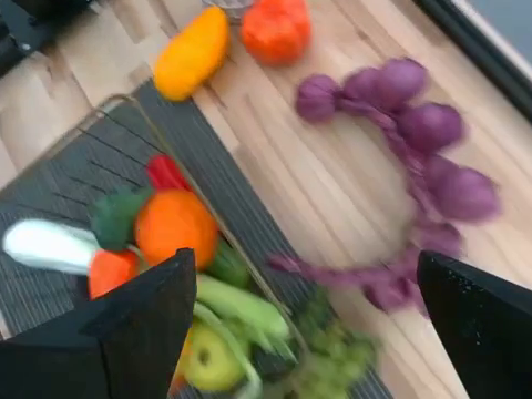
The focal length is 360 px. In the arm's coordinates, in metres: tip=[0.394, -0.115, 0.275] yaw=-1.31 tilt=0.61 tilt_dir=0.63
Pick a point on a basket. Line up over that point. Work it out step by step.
Basket: at (93, 164)
Where the gripper would land: (348, 271)
Error right in the image ≈ -0.317 m
Error up in the image ≈ 0.133 m
Image right, in the arm's axes = (cos(yaw), sin(yaw)) = (cos(-1.31), sin(-1.31)) = (0.258, -0.966)
Image up, in the arm's axes = (-sin(yaw), cos(yaw)) = (0.966, 0.258)
Move = error right × image right + error up × image up = -0.317 × (0.258, -0.966) + 0.133 × (0.966, 0.258) = (0.047, 0.341) m
Goal = tip + move = (0.394, -0.115) + (0.047, 0.341) = (0.441, 0.226) m
Distance to move = √(0.047² + 0.341²) = 0.344 m
Lined up to begin with (within 0.02 m)? 0.344 ≥ 0.02, so no
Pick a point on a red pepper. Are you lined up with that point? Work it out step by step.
Red pepper: at (166, 177)
Where the gripper would land: (348, 271)
Error right in the image ≈ -0.189 m
Error up in the image ≈ 0.099 m
Image right, in the arm's axes = (cos(yaw), sin(yaw)) = (cos(-1.31), sin(-1.31)) = (0.258, -0.966)
Image up, in the arm's axes = (-sin(yaw), cos(yaw)) = (0.966, 0.258)
Move = error right × image right + error up × image up = -0.189 × (0.258, -0.966) + 0.099 × (0.966, 0.258) = (0.047, 0.208) m
Goal = tip + move = (0.394, -0.115) + (0.047, 0.208) = (0.441, 0.093) m
Distance to move = √(0.047² + 0.208²) = 0.213 m
Lined up (within 0.02 m)? 0.213 ≥ 0.02, so no
